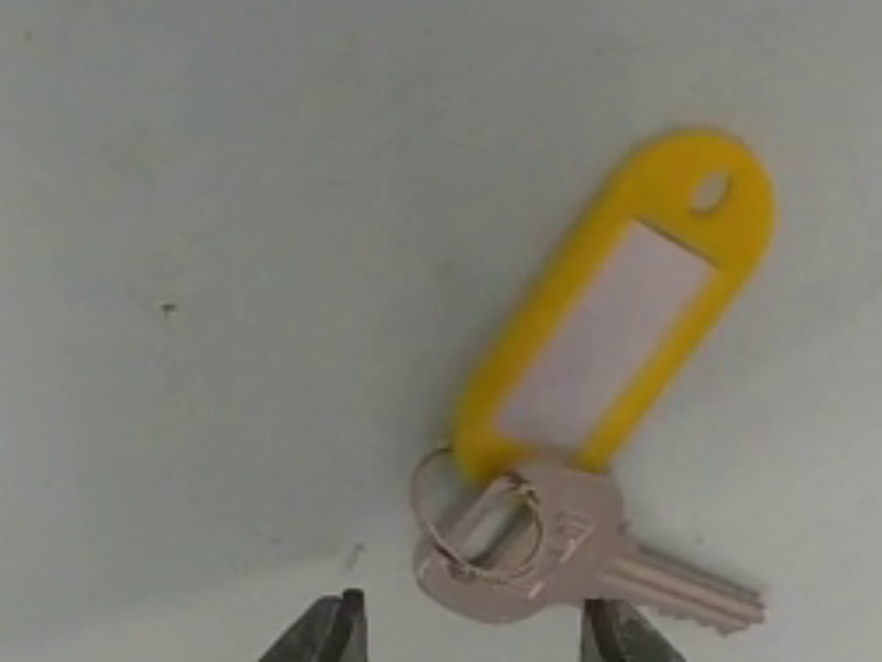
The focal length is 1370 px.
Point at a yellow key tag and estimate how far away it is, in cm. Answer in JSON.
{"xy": [670, 239], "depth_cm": 14.8}
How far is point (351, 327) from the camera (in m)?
0.143
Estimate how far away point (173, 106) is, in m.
0.125
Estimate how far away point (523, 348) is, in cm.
14.9
